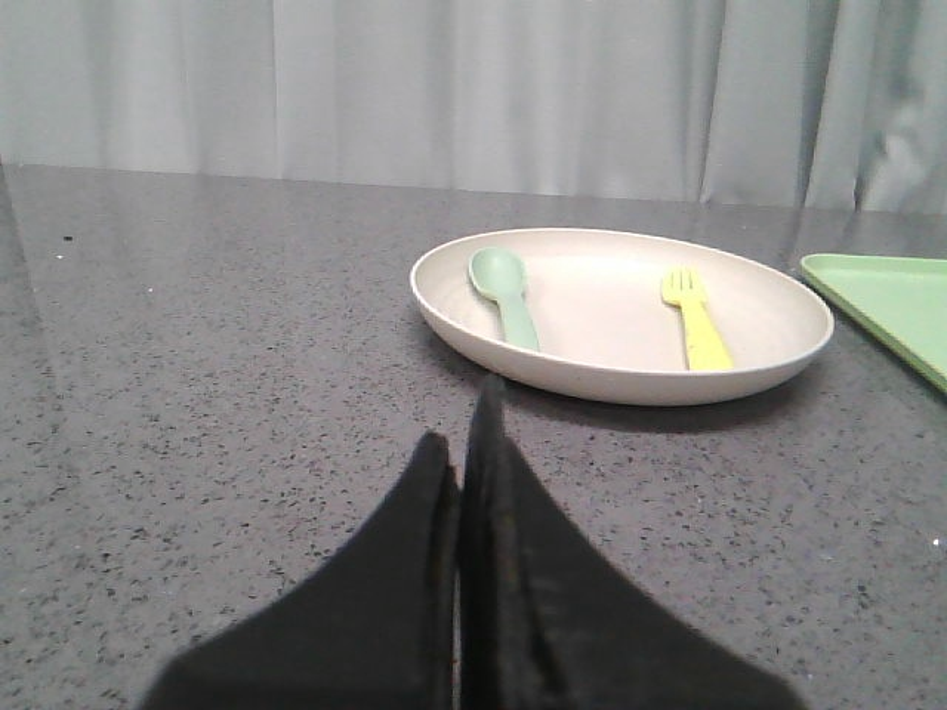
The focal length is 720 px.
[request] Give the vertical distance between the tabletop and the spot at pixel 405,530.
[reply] 0.104 m
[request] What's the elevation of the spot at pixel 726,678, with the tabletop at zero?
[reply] 0.112 m
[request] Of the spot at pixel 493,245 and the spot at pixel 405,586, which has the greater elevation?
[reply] the spot at pixel 405,586
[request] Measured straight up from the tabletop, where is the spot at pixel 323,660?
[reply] 0.113 m
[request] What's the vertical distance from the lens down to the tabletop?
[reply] 0.161 m
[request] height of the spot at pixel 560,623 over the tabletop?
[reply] 0.110 m
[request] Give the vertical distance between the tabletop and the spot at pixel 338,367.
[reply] 0.000 m
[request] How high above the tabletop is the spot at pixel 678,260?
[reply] 0.022 m
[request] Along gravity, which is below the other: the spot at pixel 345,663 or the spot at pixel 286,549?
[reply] the spot at pixel 286,549
